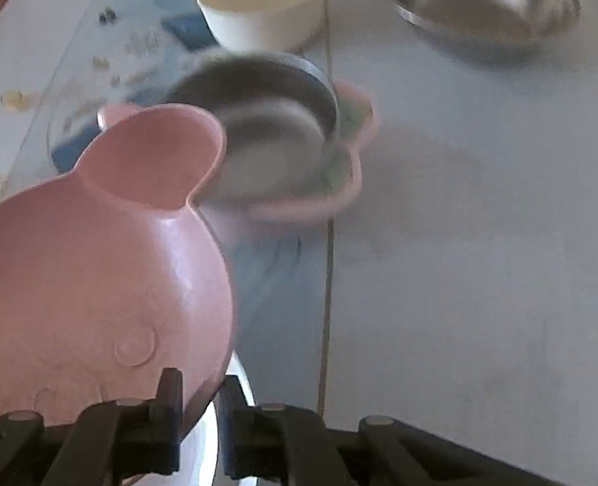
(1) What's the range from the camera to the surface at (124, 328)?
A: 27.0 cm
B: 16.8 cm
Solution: B
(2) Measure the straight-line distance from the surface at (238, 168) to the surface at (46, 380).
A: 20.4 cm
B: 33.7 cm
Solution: A
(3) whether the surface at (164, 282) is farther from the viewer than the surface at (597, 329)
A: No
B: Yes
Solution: A
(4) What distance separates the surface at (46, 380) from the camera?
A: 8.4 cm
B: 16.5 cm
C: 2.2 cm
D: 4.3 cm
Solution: B
